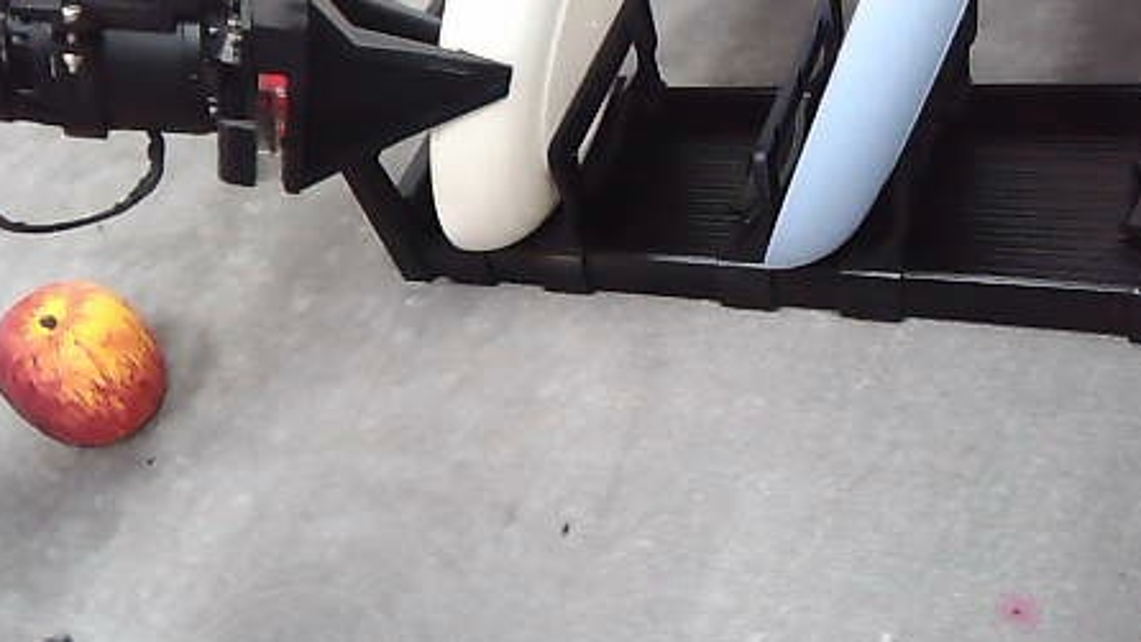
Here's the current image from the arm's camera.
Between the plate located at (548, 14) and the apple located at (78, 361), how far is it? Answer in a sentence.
The actual distance between the apple located at (78, 361) and the plate located at (548, 14) is close to 10.1in.
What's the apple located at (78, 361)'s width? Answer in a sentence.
The width across the apple located at (78, 361) works out to 3.1in.
